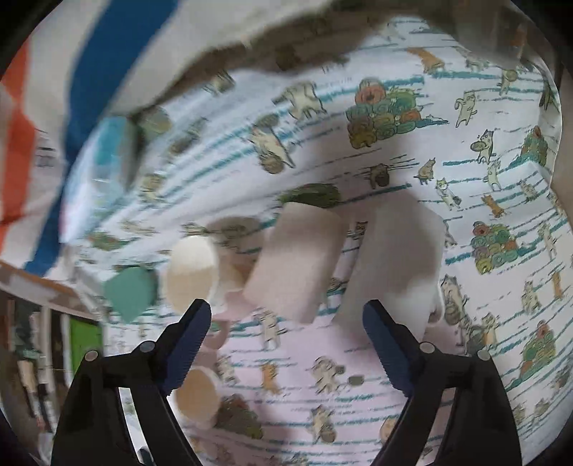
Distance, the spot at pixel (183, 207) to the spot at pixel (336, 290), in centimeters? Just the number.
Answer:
18.8
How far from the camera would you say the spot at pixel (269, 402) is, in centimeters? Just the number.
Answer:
21.1
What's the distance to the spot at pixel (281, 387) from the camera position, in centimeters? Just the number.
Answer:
21.4
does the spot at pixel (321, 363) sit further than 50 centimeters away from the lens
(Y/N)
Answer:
N
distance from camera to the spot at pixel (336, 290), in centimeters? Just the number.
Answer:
23.1
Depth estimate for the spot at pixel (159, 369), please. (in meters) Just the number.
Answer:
0.060
